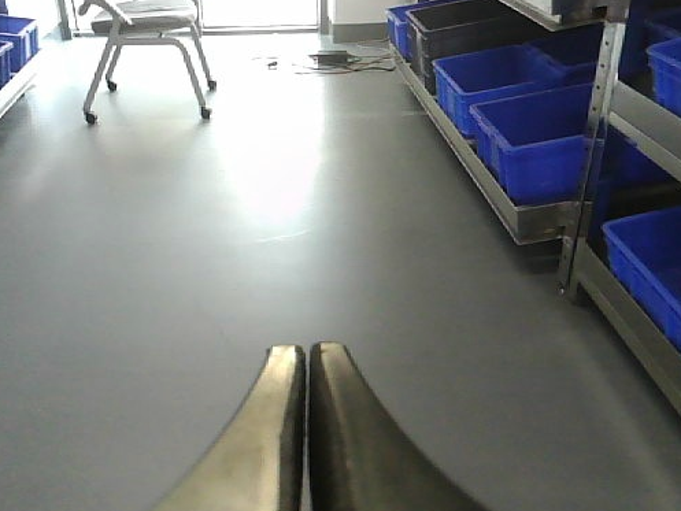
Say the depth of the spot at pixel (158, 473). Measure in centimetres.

Somewhere near 133 centimetres.

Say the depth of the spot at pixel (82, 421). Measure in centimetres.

Somewhere near 145 centimetres.

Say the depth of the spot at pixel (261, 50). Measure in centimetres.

Somewhere near 405 centimetres.

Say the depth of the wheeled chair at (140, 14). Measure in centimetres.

Somewhere near 288 centimetres.

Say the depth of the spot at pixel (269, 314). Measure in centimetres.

Somewhere near 177 centimetres.

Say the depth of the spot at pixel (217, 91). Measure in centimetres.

Somewhere near 337 centimetres.

